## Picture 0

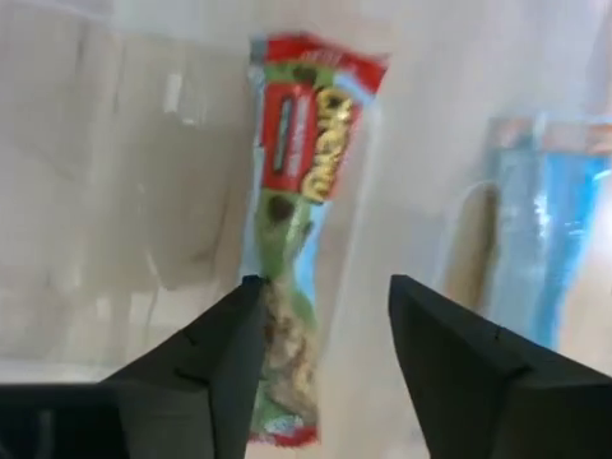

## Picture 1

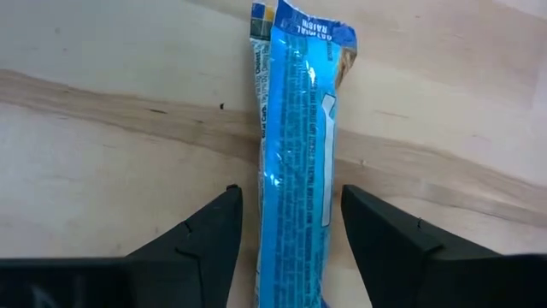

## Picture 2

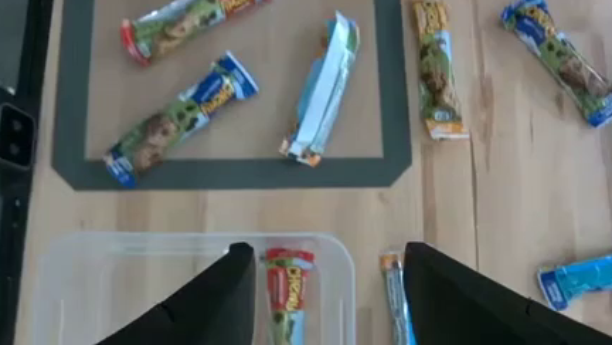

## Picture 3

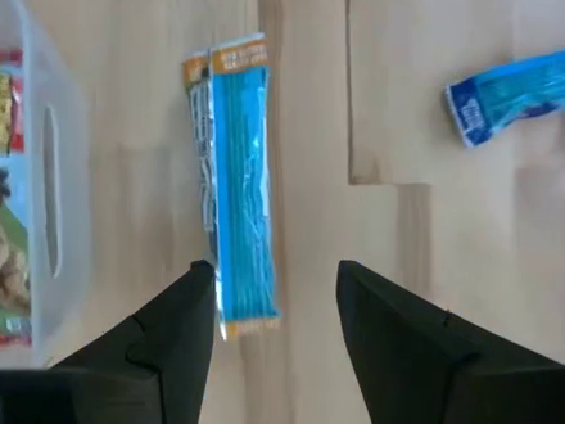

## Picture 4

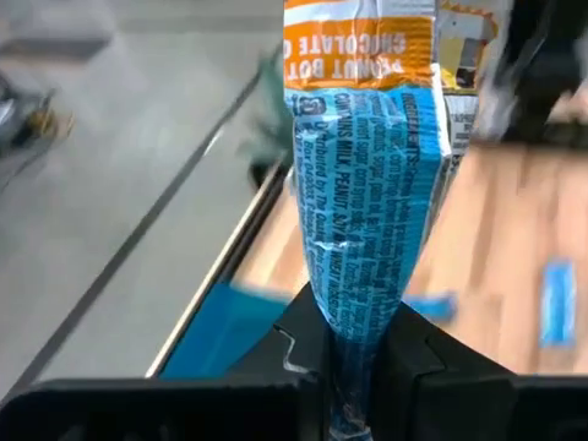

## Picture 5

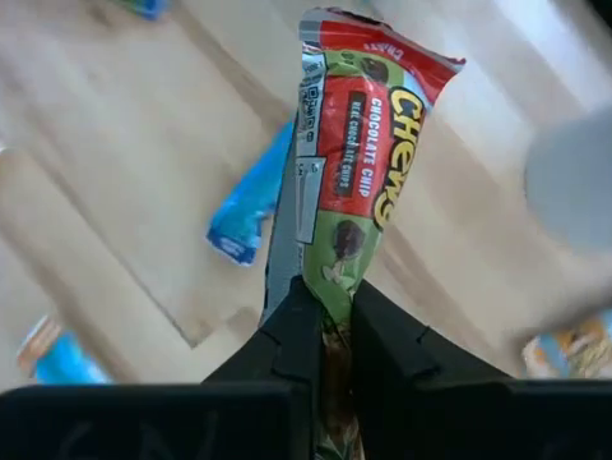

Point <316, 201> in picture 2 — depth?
0.38 m

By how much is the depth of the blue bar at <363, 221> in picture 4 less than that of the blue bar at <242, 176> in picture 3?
0.12 m

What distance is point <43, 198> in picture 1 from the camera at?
0.10 m

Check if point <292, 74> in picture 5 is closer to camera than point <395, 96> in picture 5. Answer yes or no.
No

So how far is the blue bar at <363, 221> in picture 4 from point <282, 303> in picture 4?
0.48 m

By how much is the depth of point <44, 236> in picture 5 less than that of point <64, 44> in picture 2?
0.14 m

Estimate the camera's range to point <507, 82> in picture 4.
0.55 m

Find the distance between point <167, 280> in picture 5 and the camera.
0.25 m

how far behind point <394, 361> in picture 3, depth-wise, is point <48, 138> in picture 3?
0.10 m

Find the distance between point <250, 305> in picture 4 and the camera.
0.54 m

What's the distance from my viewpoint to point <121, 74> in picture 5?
0.25 m

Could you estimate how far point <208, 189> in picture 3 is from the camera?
0.19 m

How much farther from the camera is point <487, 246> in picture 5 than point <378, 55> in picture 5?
0.18 m

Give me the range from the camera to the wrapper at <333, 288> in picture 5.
0.09 m

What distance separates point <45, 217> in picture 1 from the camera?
0.10 m

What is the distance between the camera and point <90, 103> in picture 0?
0.13 m

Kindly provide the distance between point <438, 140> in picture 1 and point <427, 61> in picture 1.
0.04 m

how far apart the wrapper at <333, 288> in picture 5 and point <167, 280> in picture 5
0.18 m

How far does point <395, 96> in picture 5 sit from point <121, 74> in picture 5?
0.22 m

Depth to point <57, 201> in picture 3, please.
0.18 m

